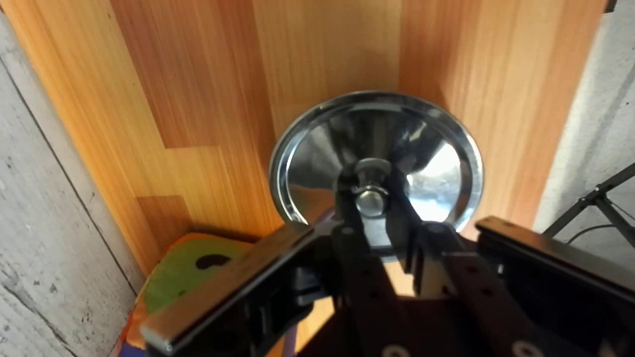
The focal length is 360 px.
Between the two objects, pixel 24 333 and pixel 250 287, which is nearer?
pixel 250 287

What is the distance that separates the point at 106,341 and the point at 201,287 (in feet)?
0.574

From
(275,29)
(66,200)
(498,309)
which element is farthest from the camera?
(66,200)

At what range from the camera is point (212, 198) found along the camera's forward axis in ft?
0.688

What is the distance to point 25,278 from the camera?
168 mm

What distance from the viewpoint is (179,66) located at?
16.7 cm

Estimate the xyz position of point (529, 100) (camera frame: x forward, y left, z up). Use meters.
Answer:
(0.161, -0.094, 0.035)

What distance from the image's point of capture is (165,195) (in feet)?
0.695

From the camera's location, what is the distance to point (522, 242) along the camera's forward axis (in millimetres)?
117

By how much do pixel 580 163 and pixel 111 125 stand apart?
100.4 centimetres

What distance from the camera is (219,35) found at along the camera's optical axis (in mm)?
158

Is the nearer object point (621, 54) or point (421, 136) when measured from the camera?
point (421, 136)

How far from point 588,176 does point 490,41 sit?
943 millimetres

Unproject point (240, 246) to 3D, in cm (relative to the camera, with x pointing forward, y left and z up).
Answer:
(21.0, 4.5, -3.8)

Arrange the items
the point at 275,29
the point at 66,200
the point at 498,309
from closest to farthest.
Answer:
the point at 498,309 → the point at 275,29 → the point at 66,200

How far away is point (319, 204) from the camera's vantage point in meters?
0.186

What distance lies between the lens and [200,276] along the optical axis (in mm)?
187

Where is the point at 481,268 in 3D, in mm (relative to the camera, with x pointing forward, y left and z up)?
(98, -44, -24)

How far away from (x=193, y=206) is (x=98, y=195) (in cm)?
5.6

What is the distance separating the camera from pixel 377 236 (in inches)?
6.91

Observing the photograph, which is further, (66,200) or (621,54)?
(621,54)

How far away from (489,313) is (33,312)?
0.648ft
